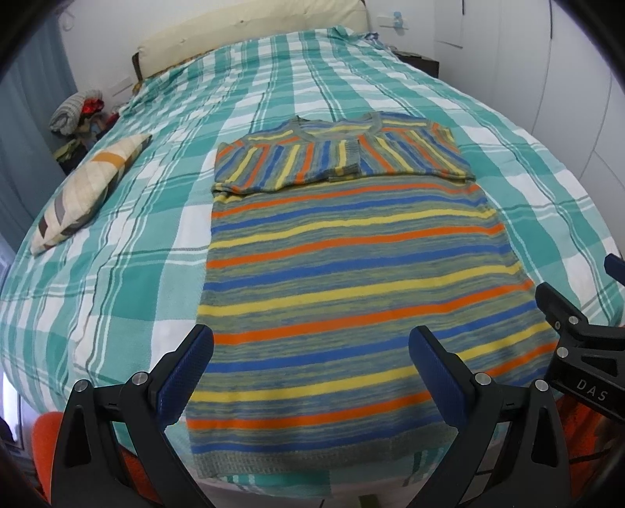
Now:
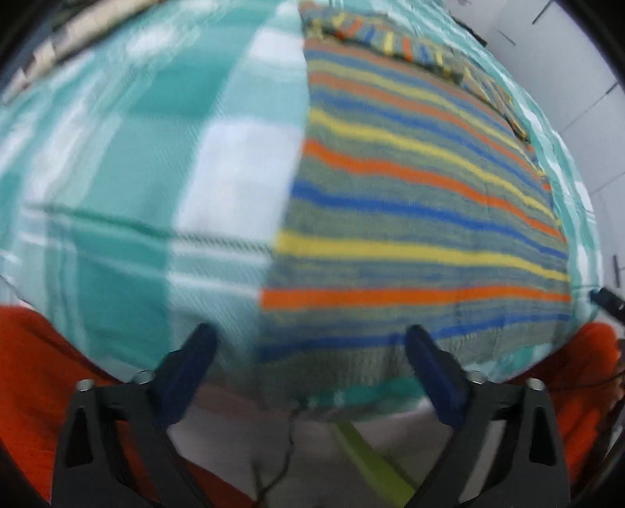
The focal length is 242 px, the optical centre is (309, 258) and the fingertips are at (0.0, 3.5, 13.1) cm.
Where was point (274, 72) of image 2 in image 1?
[189, 255]
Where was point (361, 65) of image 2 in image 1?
[250, 223]
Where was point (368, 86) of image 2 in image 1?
[251, 251]
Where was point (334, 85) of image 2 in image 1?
[220, 266]
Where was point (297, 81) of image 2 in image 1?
[203, 262]
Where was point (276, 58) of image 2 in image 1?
[191, 239]
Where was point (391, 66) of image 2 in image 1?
[281, 202]
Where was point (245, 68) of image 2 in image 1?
[171, 259]
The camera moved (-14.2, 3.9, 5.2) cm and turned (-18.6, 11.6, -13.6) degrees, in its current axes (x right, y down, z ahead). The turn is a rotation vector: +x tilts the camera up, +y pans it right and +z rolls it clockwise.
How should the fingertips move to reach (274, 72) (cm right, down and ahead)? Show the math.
Same point in image 1: (189, 255)
Lens distortion: too large to triangulate
Estimated depth ≈ 14.3 cm
Right of the camera ≈ -2.7 cm
Down from the camera ≈ -14.2 cm
From the fingertips = (right, down, depth) - fingertips = (-2.7, -14.2, 14.3) - (0.0, 3.5, 13.1) = (-2.7, -17.7, 1.2) cm
Between the fingers? no
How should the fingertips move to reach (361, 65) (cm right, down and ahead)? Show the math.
Same point in image 1: (250, 223)
Lens distortion: too large to triangulate
Estimated depth ≈ 16.5 cm
Right of the camera ≈ 4.8 cm
Down from the camera ≈ -17.8 cm
From the fingertips = (right, down, depth) - fingertips = (4.8, -17.8, 16.5) - (0.0, 3.5, 13.1) = (4.8, -21.3, 3.4) cm
Between the fingers? no
